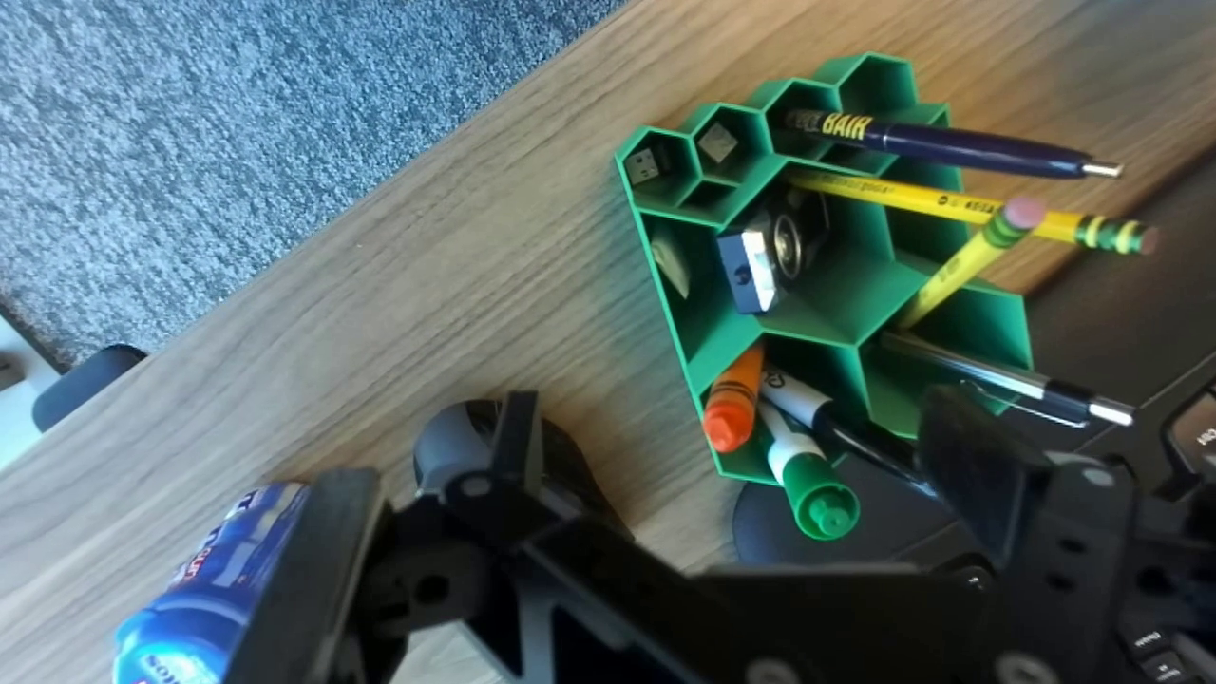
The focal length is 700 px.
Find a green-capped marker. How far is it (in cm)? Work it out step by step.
Pixel: (825, 504)
Edges: (780, 484), (822, 452)
Size in the image = sqrt((822 - 780)**2 + (484 - 452)**2) = 53 px
Actual size ~ 1.6 cm
Depth = focal length * actual size / size in the image = 700 * 1.6 / 53 = 21.1 cm
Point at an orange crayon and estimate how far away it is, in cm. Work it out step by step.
Pixel: (728, 421)
Edges: (710, 392), (757, 399)
Size in the image = sqrt((757 - 710)**2 + (399 - 392)**2) = 48 px
Actual size ~ 1.4 cm
Depth = focal length * actual size / size in the image = 700 * 1.4 / 48 = 20.4 cm
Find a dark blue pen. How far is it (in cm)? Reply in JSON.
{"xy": [947, 145], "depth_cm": 19.2}
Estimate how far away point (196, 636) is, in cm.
23.4
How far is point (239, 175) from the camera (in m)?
0.993
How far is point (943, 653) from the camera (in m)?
0.083
